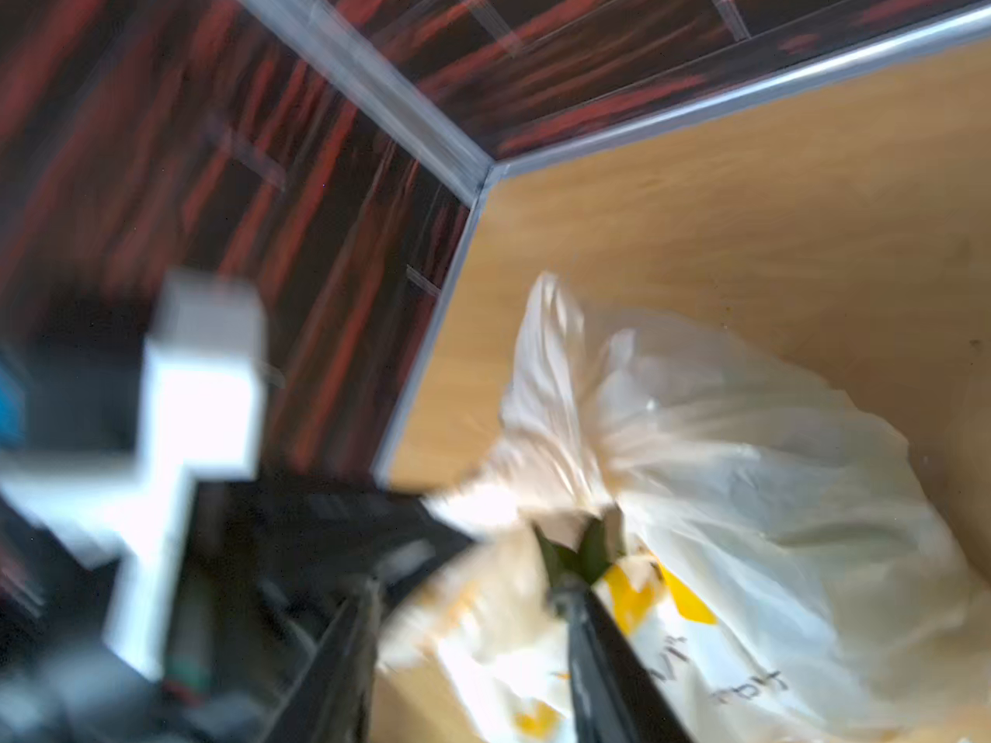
Should the TCP slide left or right to align with the bag @ (828, 619)? Answer in a sentence.
I'm going with right.
Tell me the along-axis distance from the gripper's tips to the bag @ (828, 619). Roughly is fine. Tell me briefly.
About 5cm.
